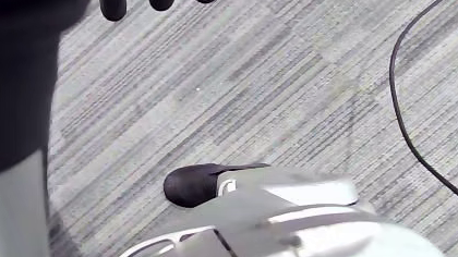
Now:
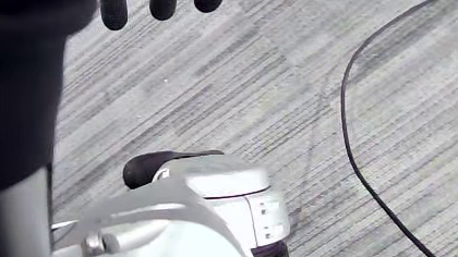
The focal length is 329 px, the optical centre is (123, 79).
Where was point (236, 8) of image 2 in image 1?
[264, 10]
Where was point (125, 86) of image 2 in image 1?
[157, 97]
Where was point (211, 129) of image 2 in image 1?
[251, 135]
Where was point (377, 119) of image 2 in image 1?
[427, 111]
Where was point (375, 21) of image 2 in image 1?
[411, 12]
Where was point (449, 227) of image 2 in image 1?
out of view
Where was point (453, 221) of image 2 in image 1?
out of view
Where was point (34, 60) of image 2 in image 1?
on the gripper
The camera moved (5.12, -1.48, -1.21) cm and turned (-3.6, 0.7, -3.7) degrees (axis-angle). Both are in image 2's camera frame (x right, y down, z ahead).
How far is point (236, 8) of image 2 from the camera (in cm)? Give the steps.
Match in image 1: (264, 10)
Lens distortion: small
Without the rotation = (264, 10) rotated by (3.6, -0.7, 3.7) degrees = (266, -2)
Parallax in x = 266 - 236 = 30 px
Pixels from centre = 266 - 123 = 143 px
Depth = (focal length · move right - pixels from centre · move ahead) / parallax = (329 · 5.12 - 143 · (-1.21)) / 30 = (1684.48 - (-173.03)) / 30 = 1857.51 / 30 = 61.9 cm
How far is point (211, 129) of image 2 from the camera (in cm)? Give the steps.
Match in image 1: (251, 135)
Lens distortion: small
Without the rotation = (251, 135) rotated by (3.6, -0.7, 3.7) degrees = (242, 122)
Parallax in x = 242 - 211 = 31 px
Pixels from centre = 242 - 123 = 119 px
Depth = (focal length · move right - pixels from centre · move ahead) / parallax = (329 · 5.12 - 119 · (-1.21)) / 31 = (1684.48 - (-143.99)) / 31 = 1828.47 / 31 = 59.0 cm
